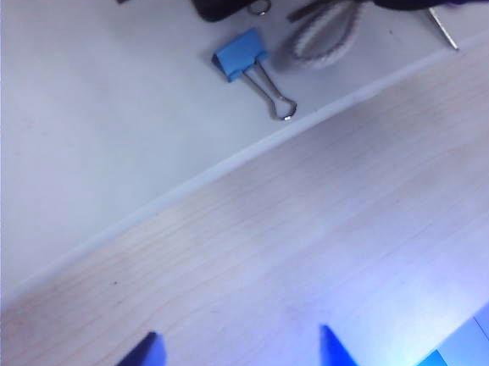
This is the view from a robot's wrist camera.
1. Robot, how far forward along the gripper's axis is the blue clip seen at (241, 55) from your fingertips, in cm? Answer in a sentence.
In the gripper's forward direction, the gap from the tips to the blue clip seen at (241, 55) measures 13.7cm.
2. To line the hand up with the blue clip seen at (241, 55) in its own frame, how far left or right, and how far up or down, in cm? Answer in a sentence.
The in-plane displacement from the gripper axis to the blue clip seen at (241, 55) amounts to 1.1cm left and 4.2cm up.
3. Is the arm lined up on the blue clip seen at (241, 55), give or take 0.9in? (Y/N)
N.
